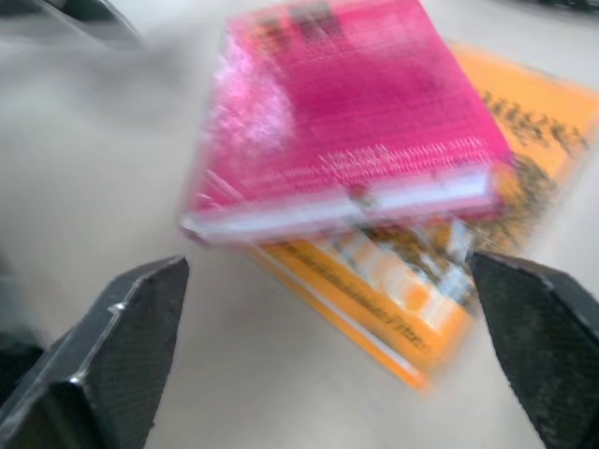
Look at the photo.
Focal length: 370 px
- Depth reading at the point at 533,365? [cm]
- Close to 7.2 cm.
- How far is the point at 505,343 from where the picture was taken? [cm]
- About 8.2 cm.
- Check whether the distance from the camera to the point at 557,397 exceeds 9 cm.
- no
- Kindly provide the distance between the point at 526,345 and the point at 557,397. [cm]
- My estimate is 1.1 cm.
